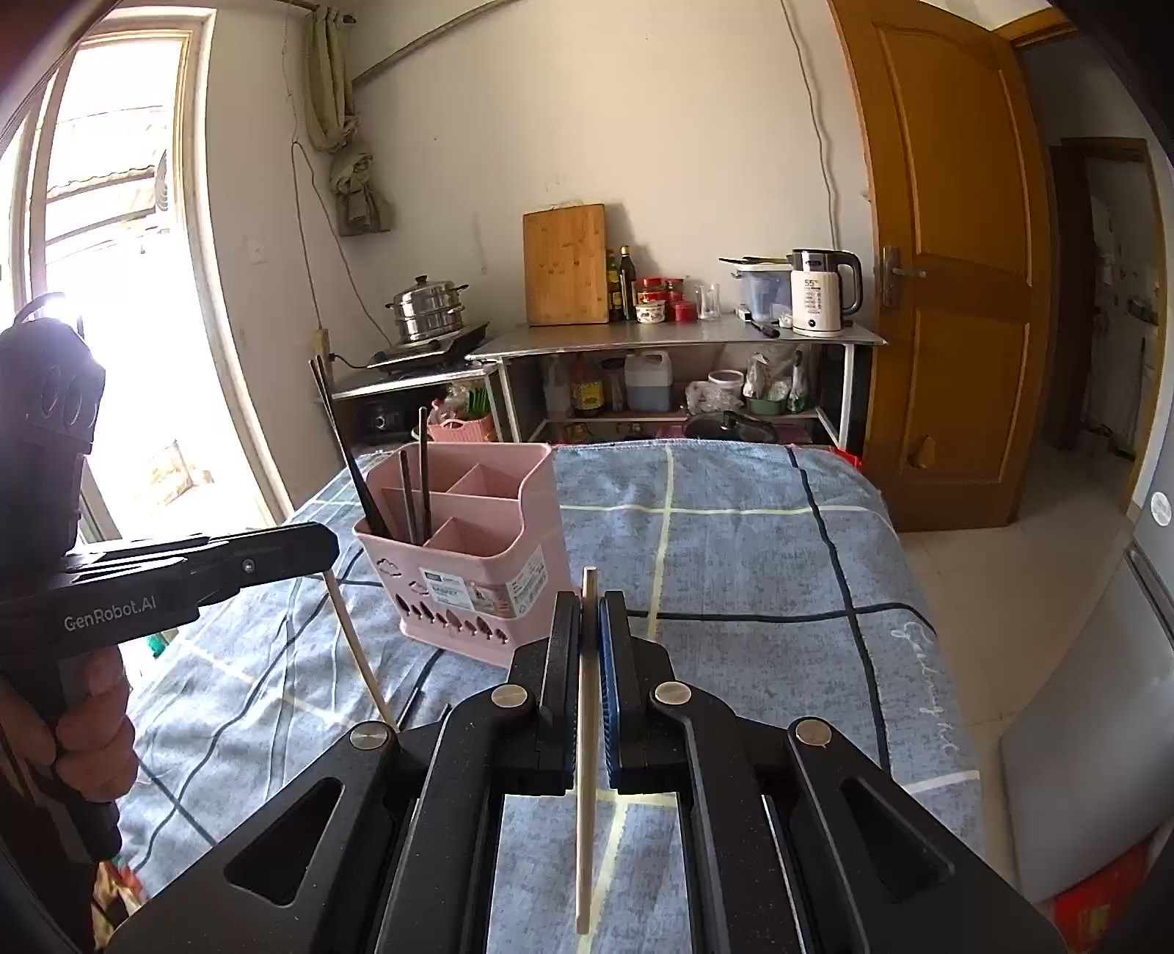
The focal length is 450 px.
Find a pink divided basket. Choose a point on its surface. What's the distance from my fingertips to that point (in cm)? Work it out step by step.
Where the fingertips would meet: pixel (587, 617), depth ≈ 12.9 cm
Pink divided basket: pixel (483, 581), depth ≈ 27.4 cm
Ahead = object depth - fingertip depth = 27.4 - 12.9 = 14.5 cm
Right of the fingertips ≈ -6.4 cm
Down from the fingertips ≈ 1.9 cm
Total distance = √(ahead² + right² + down²) = √(14.5² + (-6.4)² + 1.9²) = 16.0 cm
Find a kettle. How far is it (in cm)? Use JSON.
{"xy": [817, 282], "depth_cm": 94.5}
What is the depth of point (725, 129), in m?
1.099
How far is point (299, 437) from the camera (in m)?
1.333
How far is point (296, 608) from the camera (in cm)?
39.2
